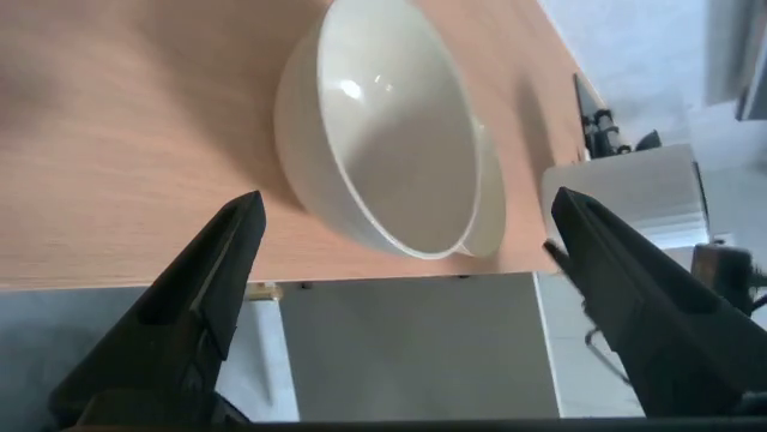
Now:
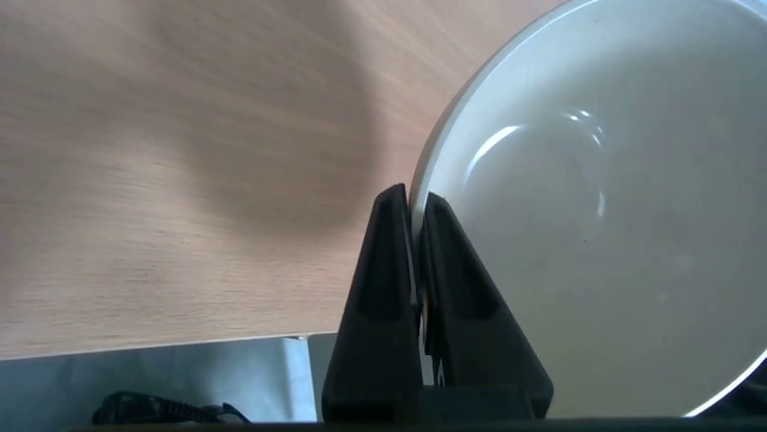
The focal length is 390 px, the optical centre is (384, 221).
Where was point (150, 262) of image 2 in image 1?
[154, 219]
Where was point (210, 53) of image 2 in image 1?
[188, 53]
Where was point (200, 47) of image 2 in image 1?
[180, 49]
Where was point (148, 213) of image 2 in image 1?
[149, 181]
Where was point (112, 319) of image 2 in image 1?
[128, 262]
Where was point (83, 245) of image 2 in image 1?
[103, 206]
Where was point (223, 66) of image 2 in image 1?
[199, 64]
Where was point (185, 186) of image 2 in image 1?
[176, 161]
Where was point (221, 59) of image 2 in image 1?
[197, 58]
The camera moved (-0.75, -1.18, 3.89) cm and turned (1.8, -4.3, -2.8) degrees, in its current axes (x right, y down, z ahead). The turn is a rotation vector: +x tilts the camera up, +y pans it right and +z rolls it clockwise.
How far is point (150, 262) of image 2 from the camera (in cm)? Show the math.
In image 1: (154, 219)
Lens distortion: small
Without the rotation = (154, 219) rotated by (-1.8, 4.3, 2.8) degrees = (192, 221)
Disparity in x = 192 − 150 = 42 px
Pixels from centre = 192 − 384 = -192 px
Depth = (focal length × move right − pixels from centre × move ahead) ÷ disparity = (390 × (-0.75) − (-192) × 3.89) ÷ 42 = (-292.5 − (-746.88)) ÷ 42 = 454.38 ÷ 42 = 10.8 cm
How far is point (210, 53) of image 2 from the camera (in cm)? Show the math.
In image 1: (188, 53)
Lens distortion: small
Without the rotation = (188, 53) rotated by (-1.8, 4.3, 2.8) degrees = (233, 64)
Disparity in x = 233 − 210 = 23 px
Pixels from centre = 233 − 384 = -151 px
Depth = (focal length × move right − pixels from centre × move ahead) ÷ disparity = (390 × (-0.75) − (-151) × 3.89) ÷ 23 = (-292.5 − (-587.39)) ÷ 23 = 294.89 ÷ 23 = 12.8 cm
